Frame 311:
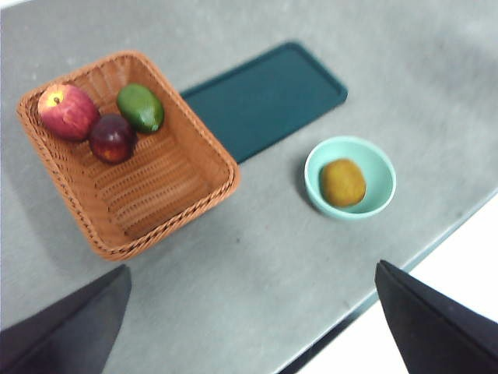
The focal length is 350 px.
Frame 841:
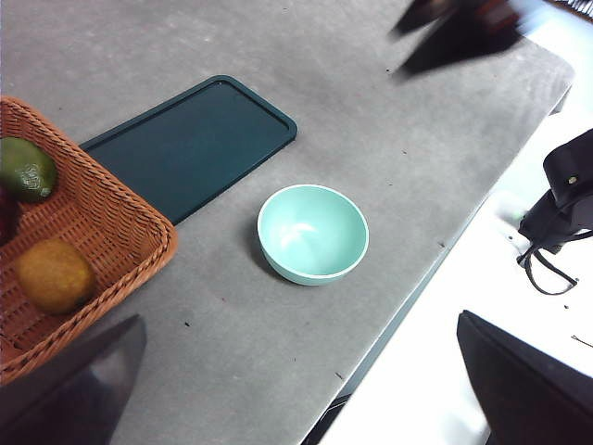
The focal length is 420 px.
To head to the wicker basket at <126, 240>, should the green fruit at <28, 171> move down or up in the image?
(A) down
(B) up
(A) down

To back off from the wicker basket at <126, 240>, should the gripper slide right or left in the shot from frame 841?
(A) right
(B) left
(A) right

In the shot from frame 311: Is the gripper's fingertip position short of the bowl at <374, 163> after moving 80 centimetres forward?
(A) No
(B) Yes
(A) No

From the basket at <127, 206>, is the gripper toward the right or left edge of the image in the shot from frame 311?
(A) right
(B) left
(A) right

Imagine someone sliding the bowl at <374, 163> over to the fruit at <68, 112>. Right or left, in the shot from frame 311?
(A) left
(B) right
(A) left

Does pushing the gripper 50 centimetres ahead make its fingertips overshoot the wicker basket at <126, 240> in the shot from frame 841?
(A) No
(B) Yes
(B) Yes

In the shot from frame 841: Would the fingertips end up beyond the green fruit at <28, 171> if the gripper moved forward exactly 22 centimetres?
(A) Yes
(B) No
(B) No

